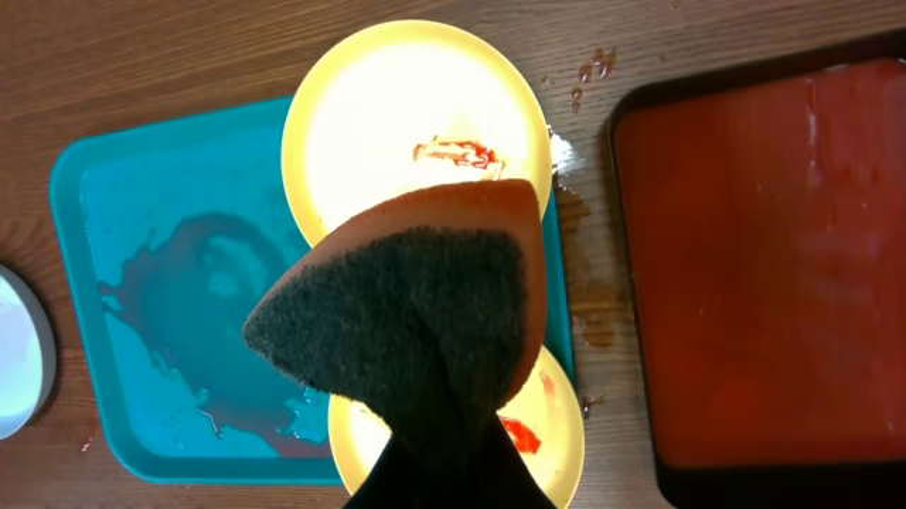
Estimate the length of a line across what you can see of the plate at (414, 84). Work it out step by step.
Actual size ≈ 17.5 cm
Opposite edges: (284, 141), (541, 112)
Size in the image = √((541 - 284)² + (141 - 112)²) = 259 px
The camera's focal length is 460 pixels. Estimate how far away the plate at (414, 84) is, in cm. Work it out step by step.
Depth = focal length × actual size / size in the image = 460 × 17.5 / 259 = 31.1 cm
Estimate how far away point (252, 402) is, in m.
0.389
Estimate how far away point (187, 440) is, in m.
0.408
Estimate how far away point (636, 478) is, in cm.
33.2
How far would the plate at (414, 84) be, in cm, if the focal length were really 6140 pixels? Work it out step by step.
Depth = focal length × actual size / size in the image = 6140 × 17.5 / 259 = 414.9 cm
